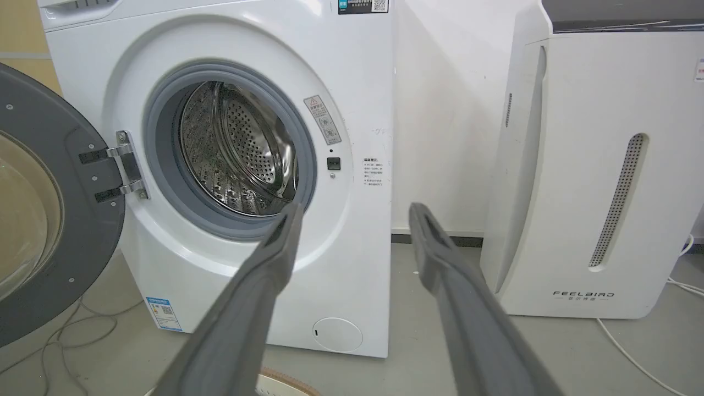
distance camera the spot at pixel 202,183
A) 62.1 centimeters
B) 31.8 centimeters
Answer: A
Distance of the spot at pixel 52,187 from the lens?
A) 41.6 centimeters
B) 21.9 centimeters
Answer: A
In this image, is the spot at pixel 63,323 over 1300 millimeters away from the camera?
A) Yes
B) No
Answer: B
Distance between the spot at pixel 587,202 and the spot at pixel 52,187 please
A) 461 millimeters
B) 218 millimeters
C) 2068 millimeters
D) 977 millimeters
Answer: D
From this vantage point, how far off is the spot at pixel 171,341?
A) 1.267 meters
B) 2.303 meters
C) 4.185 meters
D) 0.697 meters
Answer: D
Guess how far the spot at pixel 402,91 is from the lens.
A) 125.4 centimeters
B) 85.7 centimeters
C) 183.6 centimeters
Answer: B
